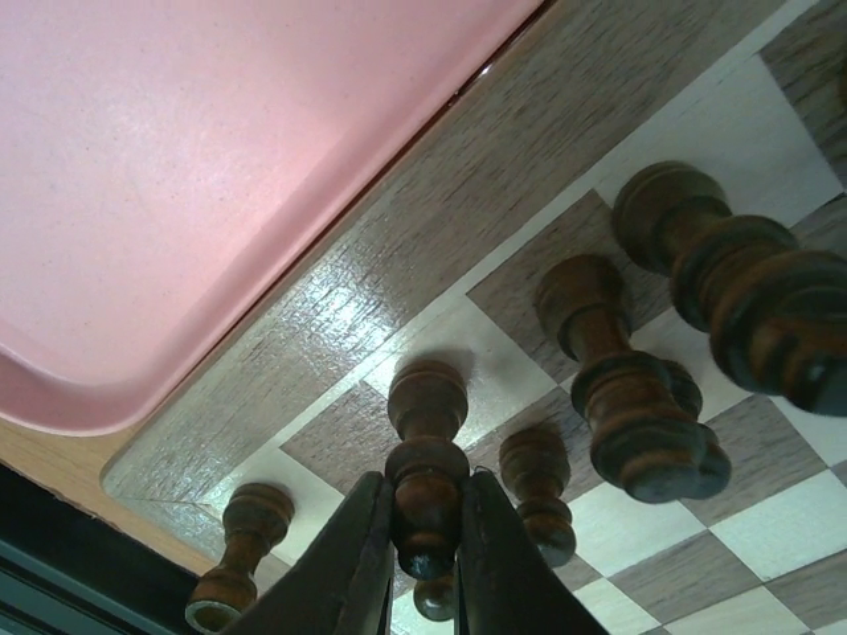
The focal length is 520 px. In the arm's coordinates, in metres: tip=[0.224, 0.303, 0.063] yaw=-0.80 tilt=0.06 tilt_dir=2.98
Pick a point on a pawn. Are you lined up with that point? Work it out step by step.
Pawn: at (534, 455)
Spot straight below the gripper: (429, 500)
Offset right in the picture ≈ 0.022 m
Offset up in the picture ≈ -0.005 m (as if seen from straight overhead; perspective puts the point's pixel above the landing spot)
Picture right, in the arm's axes = (cos(yaw), sin(yaw)) = (cos(-0.80), sin(-0.80)) = (0.697, -0.717)
Picture up, in the arm's axes = (-sin(yaw), cos(yaw)) = (0.717, 0.697)
Move = offset right × picture right + offset up × picture up = 0.022 × (0.697, -0.717) + (-0.005) × (0.717, 0.697) = (0.012, -0.019) m
New position = tip + move = (0.224, 0.303) + (0.012, -0.019) = (0.236, 0.284) m
Length of the move = √(0.012² + (-0.019)²) = 0.022 m
Lined up (within 0.02 m)? 0.022 ≥ 0.02, so no
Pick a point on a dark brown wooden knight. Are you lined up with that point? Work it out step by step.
Dark brown wooden knight: at (769, 298)
Spot straight below the gripper: (429, 500)
Offset right in the picture ≈ 0.035 m
Offset up in the picture ≈ 0.053 m
Picture right, in the arm's axes = (cos(yaw), sin(yaw)) = (cos(-0.80), sin(-0.80)) = (0.697, -0.717)
Picture up, in the arm's axes = (-sin(yaw), cos(yaw)) = (0.717, 0.697)
Move = offset right × picture right + offset up × picture up = 0.035 × (0.697, -0.717) + 0.053 × (0.717, 0.697) = (0.062, 0.012) m
New position = tip + move = (0.224, 0.303) + (0.062, 0.012) = (0.286, 0.315) m
Length of the move = √(0.062² + 0.012²) = 0.063 m
Lined up (within 0.02 m)? 0.063 ≥ 0.02, so no
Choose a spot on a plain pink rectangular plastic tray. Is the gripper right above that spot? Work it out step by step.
Plain pink rectangular plastic tray: at (187, 139)
Spot straight below the gripper: (429, 500)
Offset right in the picture ≈ -0.057 m
Offset up in the picture ≈ 0.056 m
Picture right, in the arm's axes = (cos(yaw), sin(yaw)) = (cos(-0.80), sin(-0.80)) = (0.697, -0.717)
Picture up, in the arm's axes = (-sin(yaw), cos(yaw)) = (0.717, 0.697)
Move = offset right × picture right + offset up × picture up = -0.057 × (0.697, -0.717) + 0.056 × (0.717, 0.697) = (0.000, 0.080) m
New position = tip + move = (0.224, 0.303) + (0.000, 0.080) = (0.224, 0.383) m
Length of the move = √(0.000² + 0.080²) = 0.080 m
Lined up (within 0.02 m)? 0.080 ≥ 0.02, so no
